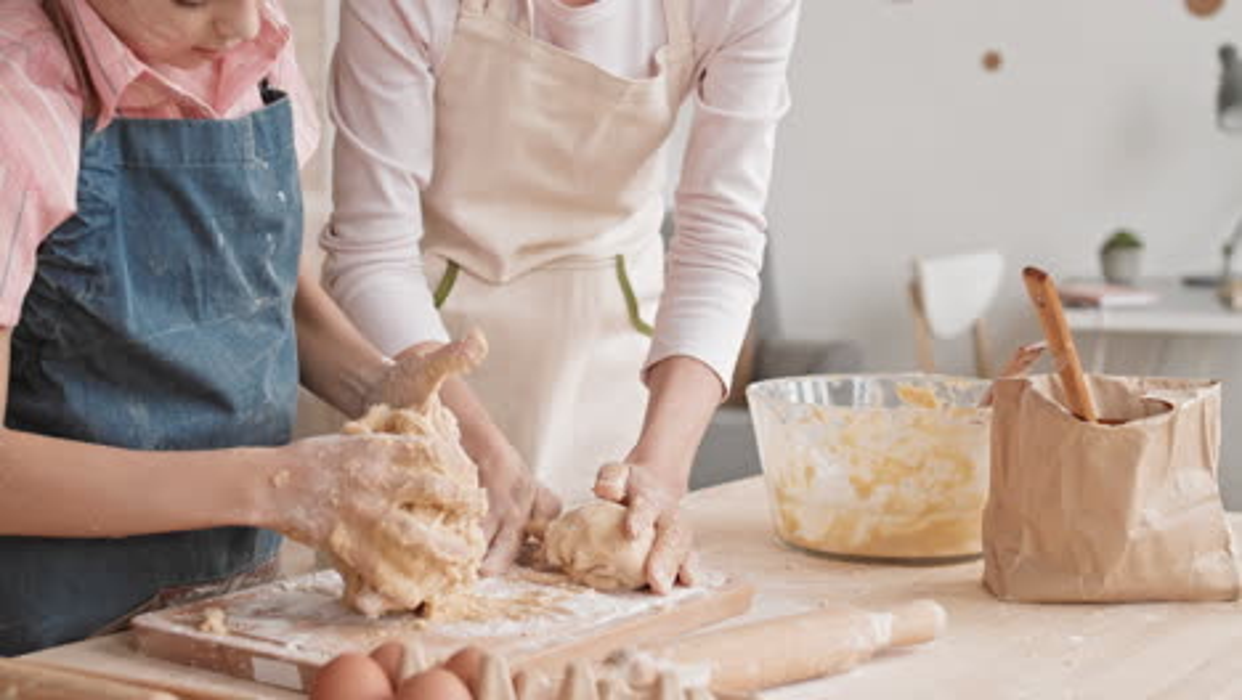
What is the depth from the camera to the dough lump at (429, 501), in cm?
124.7
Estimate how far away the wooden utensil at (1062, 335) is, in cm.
137.7
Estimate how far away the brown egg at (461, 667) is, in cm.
93.5
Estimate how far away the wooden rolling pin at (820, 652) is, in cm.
117.7
